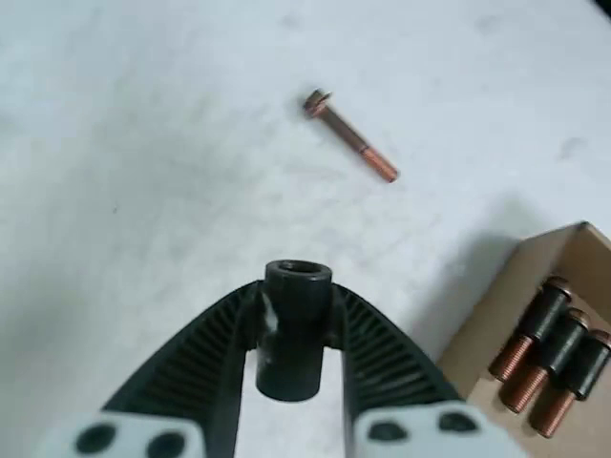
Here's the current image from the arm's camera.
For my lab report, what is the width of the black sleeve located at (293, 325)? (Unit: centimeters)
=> Best guess: 1.9 cm.
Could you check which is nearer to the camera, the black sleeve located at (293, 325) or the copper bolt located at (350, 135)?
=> Closer: the black sleeve
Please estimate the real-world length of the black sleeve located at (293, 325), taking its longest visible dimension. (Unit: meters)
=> Maybe 0.042 m.
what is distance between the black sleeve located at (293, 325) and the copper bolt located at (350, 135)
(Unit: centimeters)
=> Close to 15.6 cm.
